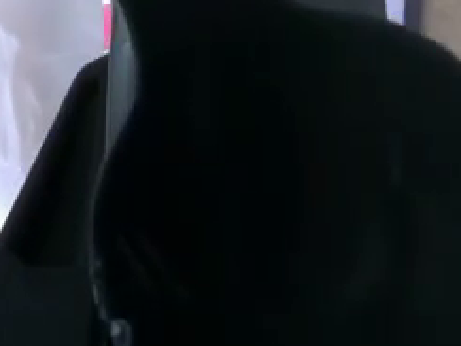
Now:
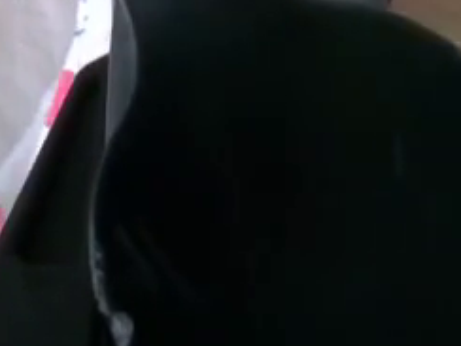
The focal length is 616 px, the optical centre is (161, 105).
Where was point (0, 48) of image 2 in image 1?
[71, 11]
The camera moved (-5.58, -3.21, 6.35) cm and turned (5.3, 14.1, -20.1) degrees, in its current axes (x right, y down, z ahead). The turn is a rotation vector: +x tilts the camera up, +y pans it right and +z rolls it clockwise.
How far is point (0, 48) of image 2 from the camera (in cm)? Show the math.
Same point in image 1: (71, 11)
Lens distortion: small
With the camera's turn undone = (71, 11) rotated by (-5.3, -14.1, 20.1) degrees = (-57, 10)
Shift in x = -57 − 0 = -57 px
Pixels from centre = -57 − 161 = -218 px
Depth = (focal length × move right − pixels from centre × move ahead) / shift = (616 × (-5.58) − (-218) × 6.35) / (-57) = (-3437.28 − (-1384.3)) / (-57) = -2052.98 / (-57) = 36.0 cm
